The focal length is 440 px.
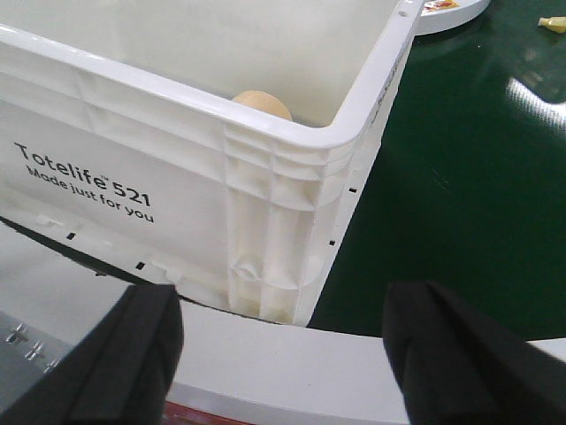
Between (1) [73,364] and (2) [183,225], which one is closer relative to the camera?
(1) [73,364]

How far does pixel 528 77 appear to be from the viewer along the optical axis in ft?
1.984

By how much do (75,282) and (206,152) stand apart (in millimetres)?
171

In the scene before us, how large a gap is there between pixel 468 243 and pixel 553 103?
0.279 m

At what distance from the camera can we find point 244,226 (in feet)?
0.882

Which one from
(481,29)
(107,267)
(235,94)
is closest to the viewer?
(107,267)

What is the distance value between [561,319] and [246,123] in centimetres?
32.0

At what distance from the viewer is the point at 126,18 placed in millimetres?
535

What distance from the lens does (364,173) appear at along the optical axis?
0.461 meters

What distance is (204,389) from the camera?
290 millimetres

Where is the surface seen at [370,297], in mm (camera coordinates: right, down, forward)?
(74, 84, 367)

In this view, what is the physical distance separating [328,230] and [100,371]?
8.74 inches

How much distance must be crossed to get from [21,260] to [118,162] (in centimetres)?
13.3

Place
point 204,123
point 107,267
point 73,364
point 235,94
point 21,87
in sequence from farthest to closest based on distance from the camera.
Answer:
point 235,94
point 107,267
point 21,87
point 204,123
point 73,364

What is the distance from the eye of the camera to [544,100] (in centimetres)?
57.0

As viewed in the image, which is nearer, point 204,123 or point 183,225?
point 204,123

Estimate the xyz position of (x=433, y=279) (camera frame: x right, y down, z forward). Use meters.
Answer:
(0.134, 0.072, 0.387)

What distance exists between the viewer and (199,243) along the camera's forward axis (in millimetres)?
307

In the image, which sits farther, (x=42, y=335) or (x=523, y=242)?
(x=523, y=242)

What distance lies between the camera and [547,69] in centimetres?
61.7

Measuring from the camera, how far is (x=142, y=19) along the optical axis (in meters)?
0.529

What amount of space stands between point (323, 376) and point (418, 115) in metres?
0.366

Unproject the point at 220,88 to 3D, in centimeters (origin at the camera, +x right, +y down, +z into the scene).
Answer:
(-7.7, -13.8, 55.2)
